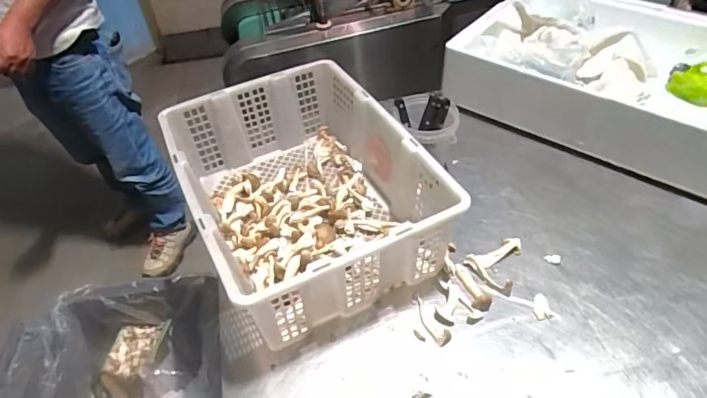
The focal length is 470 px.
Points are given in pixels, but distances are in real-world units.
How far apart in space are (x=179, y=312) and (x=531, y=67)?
98.1 centimetres

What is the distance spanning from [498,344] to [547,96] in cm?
58.1

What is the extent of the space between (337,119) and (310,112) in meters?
0.060

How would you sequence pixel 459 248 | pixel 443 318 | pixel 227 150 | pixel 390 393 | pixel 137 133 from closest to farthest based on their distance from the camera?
pixel 390 393 → pixel 443 318 → pixel 459 248 → pixel 227 150 → pixel 137 133

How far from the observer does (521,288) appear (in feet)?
2.507

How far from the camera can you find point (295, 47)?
1.523 meters

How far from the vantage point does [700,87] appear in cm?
109.8

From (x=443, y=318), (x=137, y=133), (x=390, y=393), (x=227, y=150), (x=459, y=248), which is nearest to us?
(x=390, y=393)

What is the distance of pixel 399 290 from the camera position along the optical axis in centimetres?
77.2

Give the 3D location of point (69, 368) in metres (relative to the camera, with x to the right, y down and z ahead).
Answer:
(-0.640, 0.381, 1.067)

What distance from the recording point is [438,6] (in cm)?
165.1

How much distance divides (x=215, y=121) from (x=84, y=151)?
0.845m

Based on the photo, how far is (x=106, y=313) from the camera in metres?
1.083

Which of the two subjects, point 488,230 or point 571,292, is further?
point 488,230

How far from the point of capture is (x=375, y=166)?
99.0cm

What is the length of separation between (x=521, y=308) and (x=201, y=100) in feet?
2.251

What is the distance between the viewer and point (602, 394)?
640mm

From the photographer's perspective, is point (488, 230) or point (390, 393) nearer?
point (390, 393)

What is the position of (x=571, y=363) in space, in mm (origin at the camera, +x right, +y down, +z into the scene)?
(310, 234, 676)

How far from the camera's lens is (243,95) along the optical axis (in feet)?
3.119

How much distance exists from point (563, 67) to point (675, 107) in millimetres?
323

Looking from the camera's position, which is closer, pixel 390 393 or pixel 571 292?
pixel 390 393

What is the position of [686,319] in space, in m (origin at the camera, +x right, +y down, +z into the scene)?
(0.509, 0.184, 0.724)
